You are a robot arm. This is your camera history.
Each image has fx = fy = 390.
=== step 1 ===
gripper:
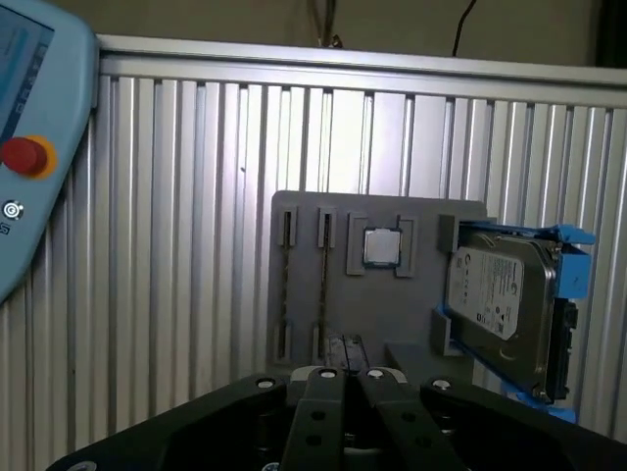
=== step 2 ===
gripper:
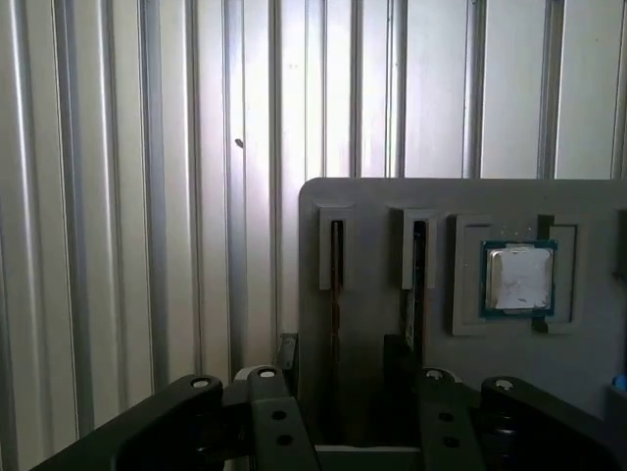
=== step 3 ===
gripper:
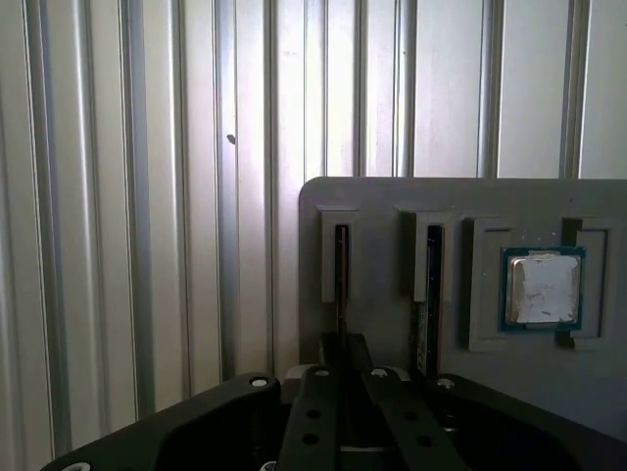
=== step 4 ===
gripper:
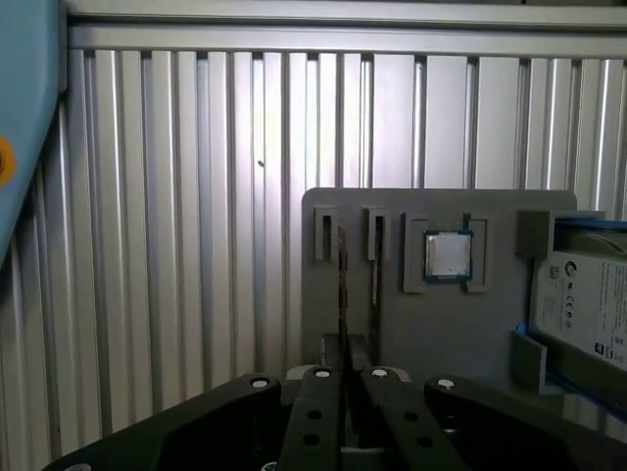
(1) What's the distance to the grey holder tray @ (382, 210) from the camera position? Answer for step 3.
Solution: I'd say 16.7cm.
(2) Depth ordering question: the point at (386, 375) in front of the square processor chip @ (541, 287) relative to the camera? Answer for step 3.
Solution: Yes.
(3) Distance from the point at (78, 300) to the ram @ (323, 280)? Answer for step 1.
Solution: About 23.9cm, straight-line.
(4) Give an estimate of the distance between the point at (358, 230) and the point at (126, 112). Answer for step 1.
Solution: About 24.2cm apart.
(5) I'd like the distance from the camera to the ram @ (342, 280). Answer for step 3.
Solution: Approximately 16.3cm.
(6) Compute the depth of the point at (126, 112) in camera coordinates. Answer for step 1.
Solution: I'd estimate 35.9cm.
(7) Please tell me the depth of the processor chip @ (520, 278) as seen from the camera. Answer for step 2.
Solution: The depth is 18.1cm.
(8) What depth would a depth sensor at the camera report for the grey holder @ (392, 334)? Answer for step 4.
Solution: Close to 29.1cm.
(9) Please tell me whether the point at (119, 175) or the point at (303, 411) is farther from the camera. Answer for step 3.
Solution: The point at (119, 175) lies farther out.
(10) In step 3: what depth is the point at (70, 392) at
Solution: About 17.9cm.
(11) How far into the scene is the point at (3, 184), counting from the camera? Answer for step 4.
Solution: 24.7cm, roughly.
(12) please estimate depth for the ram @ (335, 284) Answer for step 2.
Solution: The camera is 16.9cm from the ram @ (335, 284).
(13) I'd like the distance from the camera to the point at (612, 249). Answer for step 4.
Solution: Its depth is about 21.5cm.
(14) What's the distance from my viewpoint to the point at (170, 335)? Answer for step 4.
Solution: Roughly 29.3cm.
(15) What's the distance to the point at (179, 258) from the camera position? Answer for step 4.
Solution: It's about 28.8cm away.
